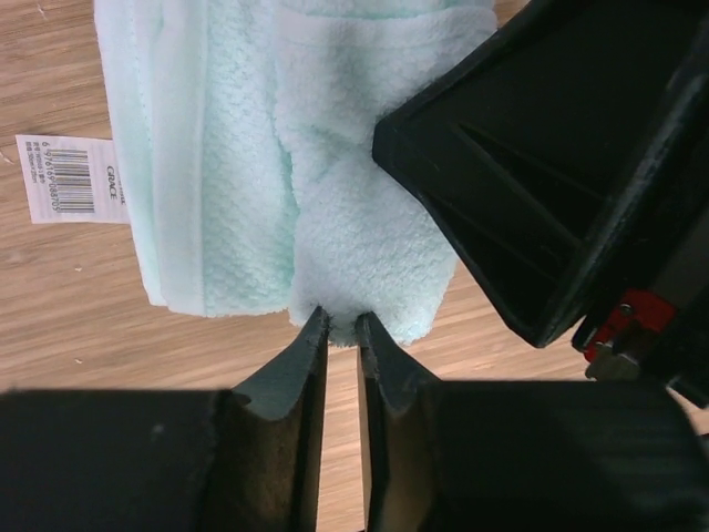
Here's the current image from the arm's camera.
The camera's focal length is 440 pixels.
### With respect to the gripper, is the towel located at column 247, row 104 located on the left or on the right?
left

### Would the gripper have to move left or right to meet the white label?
left

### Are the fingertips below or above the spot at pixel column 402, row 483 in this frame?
above

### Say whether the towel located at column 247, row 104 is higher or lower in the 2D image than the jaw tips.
higher

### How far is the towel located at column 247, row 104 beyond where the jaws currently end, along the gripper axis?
4.1 cm

